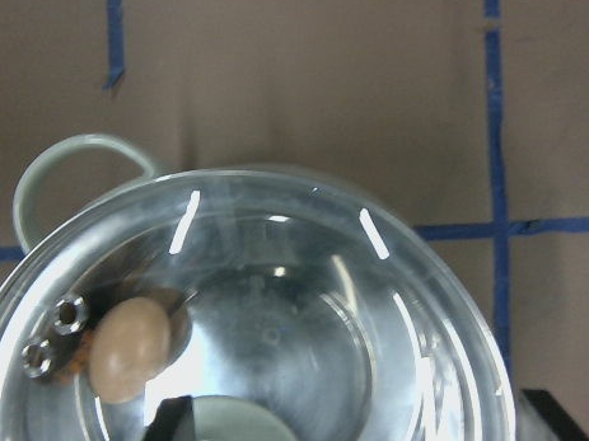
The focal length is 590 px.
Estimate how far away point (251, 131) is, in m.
0.379
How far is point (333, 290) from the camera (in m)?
0.341
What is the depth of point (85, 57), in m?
0.381
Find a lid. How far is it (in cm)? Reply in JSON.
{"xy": [270, 291], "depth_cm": 34.6}
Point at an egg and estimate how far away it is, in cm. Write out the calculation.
Location: (131, 339)
Opposite edges: (121, 402), (138, 298)
Span in pixels = √((138 - 121)² + (402 - 298)²) = 105 px
Physical span ≈ 5.5 cm
Depth = focal length · physical span / span in pixels = 590 · 5.5 / 105 = 30.9 cm
